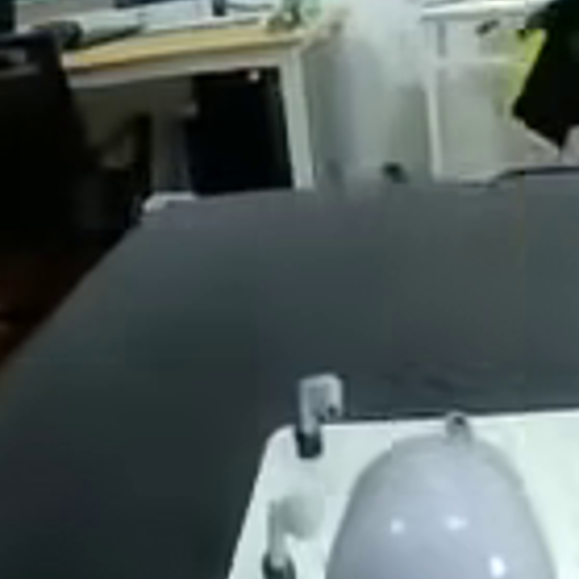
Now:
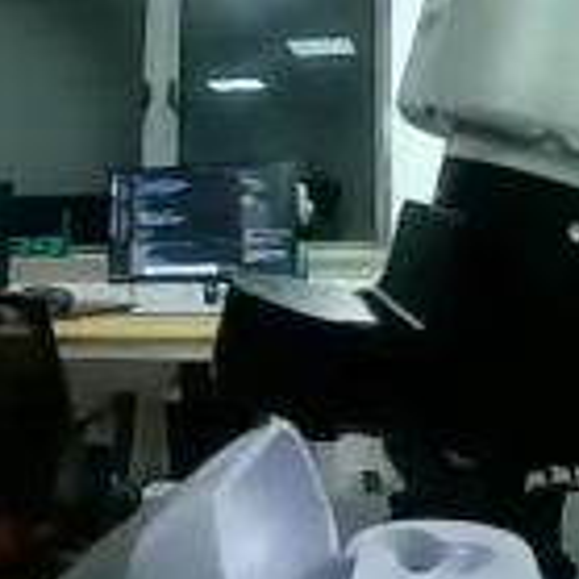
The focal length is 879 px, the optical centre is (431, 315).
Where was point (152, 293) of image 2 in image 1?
[159, 12]
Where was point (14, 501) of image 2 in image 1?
[40, 240]
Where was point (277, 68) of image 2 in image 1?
out of view
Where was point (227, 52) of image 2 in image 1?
out of view
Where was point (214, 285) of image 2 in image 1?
out of view
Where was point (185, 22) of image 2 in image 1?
out of view
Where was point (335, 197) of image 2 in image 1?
out of view
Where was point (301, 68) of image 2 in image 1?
out of view
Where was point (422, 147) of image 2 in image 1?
out of view
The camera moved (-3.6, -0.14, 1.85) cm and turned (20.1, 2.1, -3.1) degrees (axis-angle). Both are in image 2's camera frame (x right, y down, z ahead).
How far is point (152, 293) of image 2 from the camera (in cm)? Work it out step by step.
In image 1: (159, 12)
Lens distortion: too large to triangulate
Depth ≈ 243.4 cm
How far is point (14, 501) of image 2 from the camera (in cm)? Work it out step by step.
In image 1: (40, 240)
Lens distortion: too large to triangulate
Depth ≈ 176.6 cm
